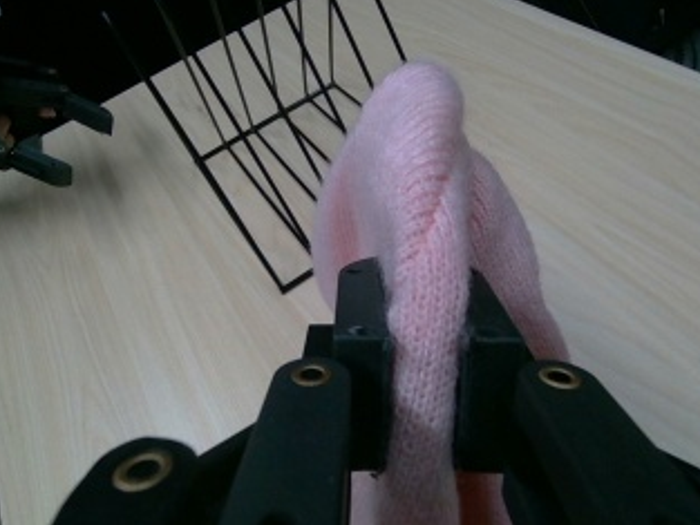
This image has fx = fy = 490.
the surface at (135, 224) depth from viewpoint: 17.2 inches
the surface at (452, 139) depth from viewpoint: 3.5 inches
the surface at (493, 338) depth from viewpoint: 3.0 inches
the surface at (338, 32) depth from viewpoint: 21.7 inches
